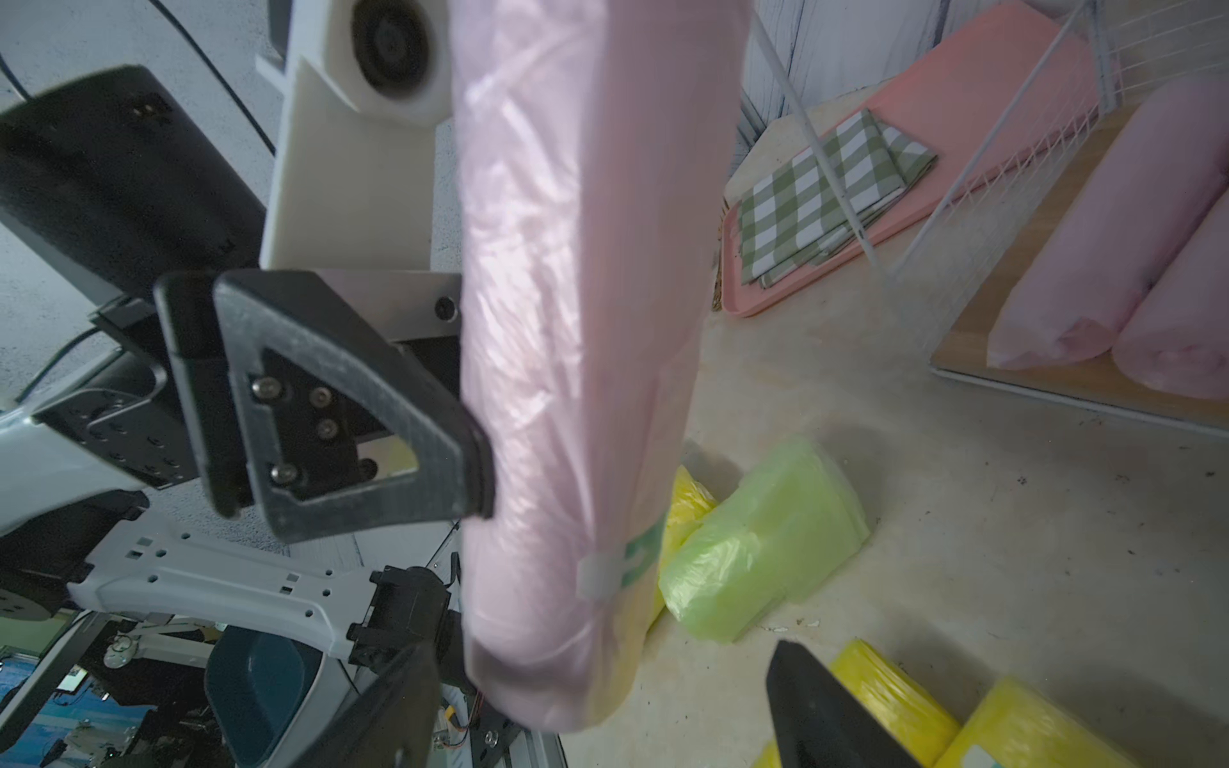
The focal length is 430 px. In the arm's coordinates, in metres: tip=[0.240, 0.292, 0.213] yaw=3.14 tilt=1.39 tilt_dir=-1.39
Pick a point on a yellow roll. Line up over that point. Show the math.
Yellow roll: pixel (1018, 731)
Spot straight below the gripper: (609, 653)
Gap right in the picture: about 0.048 m
Gap up in the picture: about 0.006 m (measured parallel to the ground, though from here the point appears below the landing spot)
Picture right, in the arm's axes = (cos(yaw), sin(yaw)) = (cos(3.14), sin(3.14)) = (-1.000, 0.002)
Picture up, in the arm's axes = (-sin(yaw), cos(yaw)) = (-0.002, -1.000)
Move = gap right * picture right + gap up * picture up = 0.048 * (-1.000, 0.002) + 0.006 * (-0.002, -1.000) = (-0.048, -0.006) m
Goal = tip + move = (0.240, 0.292) + (-0.048, -0.006) = (0.192, 0.286) m
Distance to move = sqrt((-0.048)^2 + (-0.006)^2) = 0.048 m
Lined up before the move (within 0.02 m)? 0.048 >= 0.02, so no
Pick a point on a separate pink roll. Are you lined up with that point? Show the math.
Separate pink roll: pixel (1094, 235)
Spot straight below the gripper: (609, 653)
Gap right in the picture: about 0.180 m
Gap up in the picture: about 0.166 m
Picture right, in the arm's axes = (cos(yaw), sin(yaw)) = (cos(3.14), sin(3.14)) = (-1.000, 0.002)
Picture up, in the arm's axes = (-sin(yaw), cos(yaw)) = (-0.002, -1.000)
Move = gap right * picture right + gap up * picture up = 0.180 * (-1.000, 0.002) + 0.166 * (-0.002, -1.000) = (-0.180, -0.166) m
Goal = tip + move = (0.240, 0.292) + (-0.180, -0.166) = (0.060, 0.126) m
Distance to move = sqrt((-0.180)^2 + (-0.166)^2) = 0.245 m
Lined up (within 0.02 m)? 0.245 >= 0.02, so no
